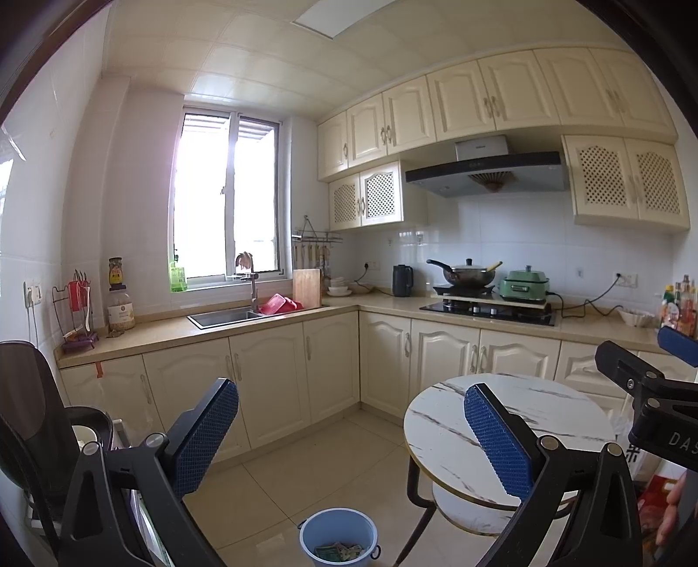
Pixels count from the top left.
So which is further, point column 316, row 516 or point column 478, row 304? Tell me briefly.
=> Probably point column 478, row 304.
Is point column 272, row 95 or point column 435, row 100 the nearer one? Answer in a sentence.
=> Point column 435, row 100 is nearer.
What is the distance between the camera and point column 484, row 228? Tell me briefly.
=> Somewhere near 1.74 m.
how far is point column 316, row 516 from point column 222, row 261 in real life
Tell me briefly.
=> 1.72 m
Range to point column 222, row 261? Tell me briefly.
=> Depth: 1.86 m.
